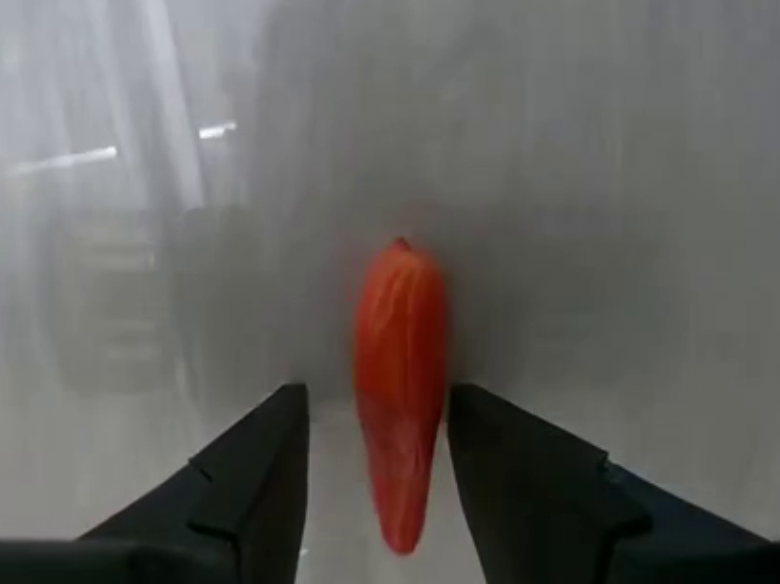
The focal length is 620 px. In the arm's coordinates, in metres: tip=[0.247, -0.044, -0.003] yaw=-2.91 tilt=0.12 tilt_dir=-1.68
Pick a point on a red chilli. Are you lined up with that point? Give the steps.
Red chilli: pixel (401, 355)
Going straight down, the gripper lands at: (382, 422)
Offset right in the picture ≈ 0.002 m
Offset up in the picture ≈ 0.016 m
Picture right, in the arm's axes = (cos(yaw), sin(yaw)) = (cos(-2.91), sin(-2.91)) = (-0.973, -0.230)
Picture up, in the arm's axes = (-sin(yaw), cos(yaw)) = (0.230, -0.973)
Move = offset right × picture right + offset up × picture up = 0.002 × (-0.973, -0.230) + 0.016 × (0.230, -0.973) = (0.002, -0.016) m
Target = tip + move = (0.247, -0.044) + (0.002, -0.016) = (0.249, -0.060) m
Length of the move = √(0.002² + (-0.016)²) = 0.016 m
Lined up (within 0.02 m)? 0.016 < 0.02, so yes
